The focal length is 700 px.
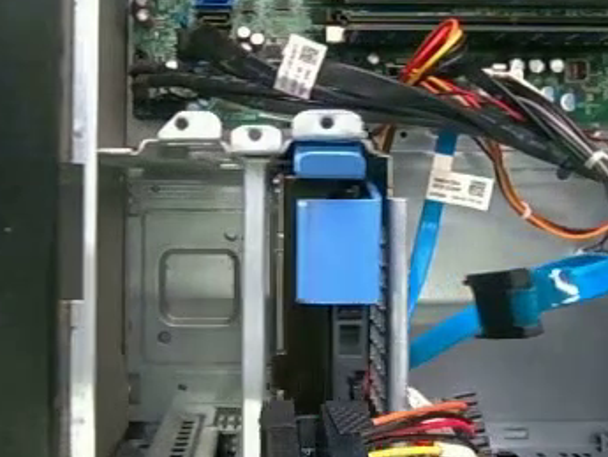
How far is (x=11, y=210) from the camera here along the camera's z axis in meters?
0.155

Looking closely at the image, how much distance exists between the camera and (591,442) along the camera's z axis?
342 millimetres

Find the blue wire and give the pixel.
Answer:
[534,295]

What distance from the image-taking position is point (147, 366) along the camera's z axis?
33.0cm

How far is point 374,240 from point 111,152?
2.73 inches

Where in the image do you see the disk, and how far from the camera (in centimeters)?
[335,254], 17.7 centimeters

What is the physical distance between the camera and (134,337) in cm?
32.9

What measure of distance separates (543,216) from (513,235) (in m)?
0.016

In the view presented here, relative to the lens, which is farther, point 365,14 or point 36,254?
point 365,14

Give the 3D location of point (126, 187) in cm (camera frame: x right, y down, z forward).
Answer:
(-8.3, -1.9, 32.2)

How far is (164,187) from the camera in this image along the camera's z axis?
0.326 meters

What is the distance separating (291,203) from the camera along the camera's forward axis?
17.9 cm

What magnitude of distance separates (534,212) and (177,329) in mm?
172

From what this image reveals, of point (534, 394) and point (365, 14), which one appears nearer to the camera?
point (365, 14)

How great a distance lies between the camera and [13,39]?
0.501 ft

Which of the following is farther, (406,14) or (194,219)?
(194,219)

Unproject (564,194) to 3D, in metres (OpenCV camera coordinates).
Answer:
(0.122, -0.016, 0.334)

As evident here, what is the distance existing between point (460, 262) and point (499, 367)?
0.054 meters

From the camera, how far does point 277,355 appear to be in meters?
0.183
